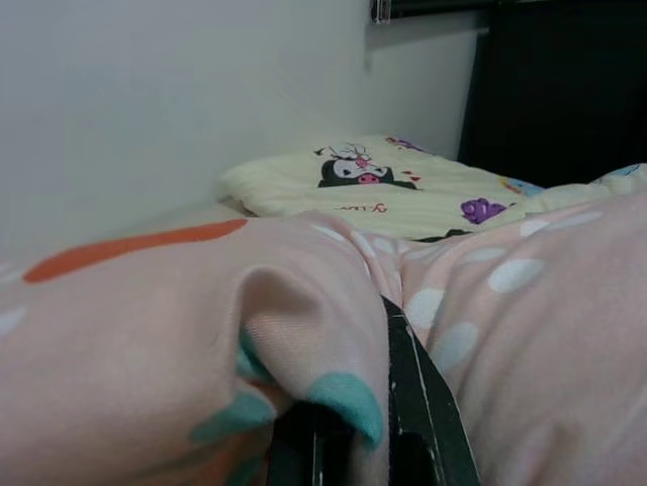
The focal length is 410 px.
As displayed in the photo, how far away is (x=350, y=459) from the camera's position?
6.2 cm

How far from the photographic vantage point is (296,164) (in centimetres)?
87.9

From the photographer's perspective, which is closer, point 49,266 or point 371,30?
point 49,266

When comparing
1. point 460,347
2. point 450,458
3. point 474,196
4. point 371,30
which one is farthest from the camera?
point 371,30

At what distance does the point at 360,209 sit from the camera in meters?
0.760

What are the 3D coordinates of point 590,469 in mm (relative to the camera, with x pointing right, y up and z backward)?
(41, -35, -62)

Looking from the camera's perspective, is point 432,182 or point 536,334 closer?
point 536,334

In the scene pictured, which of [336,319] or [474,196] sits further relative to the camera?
[474,196]

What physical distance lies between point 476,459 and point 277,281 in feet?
0.159

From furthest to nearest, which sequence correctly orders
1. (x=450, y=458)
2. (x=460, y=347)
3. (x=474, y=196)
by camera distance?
(x=474, y=196)
(x=460, y=347)
(x=450, y=458)

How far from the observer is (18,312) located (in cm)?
6.7

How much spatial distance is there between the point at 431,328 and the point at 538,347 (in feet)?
0.090

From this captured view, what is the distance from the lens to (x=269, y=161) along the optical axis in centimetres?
87.0

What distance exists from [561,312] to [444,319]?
0.086 ft

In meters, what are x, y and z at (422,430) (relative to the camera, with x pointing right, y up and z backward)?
(0.015, -0.029, -0.063)

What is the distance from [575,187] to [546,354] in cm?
82.3

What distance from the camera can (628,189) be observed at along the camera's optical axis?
2.429 ft

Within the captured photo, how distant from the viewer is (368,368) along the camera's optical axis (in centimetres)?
6.6

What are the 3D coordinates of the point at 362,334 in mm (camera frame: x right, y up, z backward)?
(6, -16, -70)

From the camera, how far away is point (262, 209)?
0.794m

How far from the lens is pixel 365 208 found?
765 millimetres

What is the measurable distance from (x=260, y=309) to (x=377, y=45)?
44.01 inches
